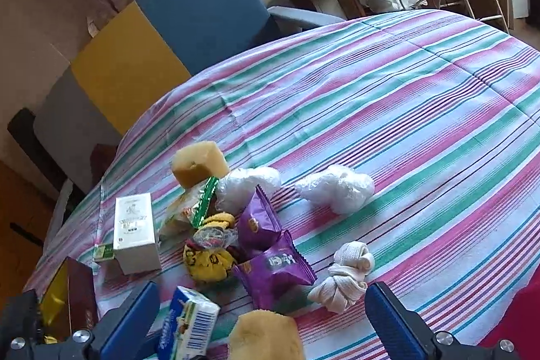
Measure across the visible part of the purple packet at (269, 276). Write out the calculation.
Physical size ≈ 5.2 cm
Opposite edges: (247, 291), (301, 255)
Size in pixels = √((301 - 247)² + (291 - 255)²) = 65 px
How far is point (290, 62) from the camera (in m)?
0.417
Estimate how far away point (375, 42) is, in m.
0.348
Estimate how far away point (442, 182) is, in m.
0.187
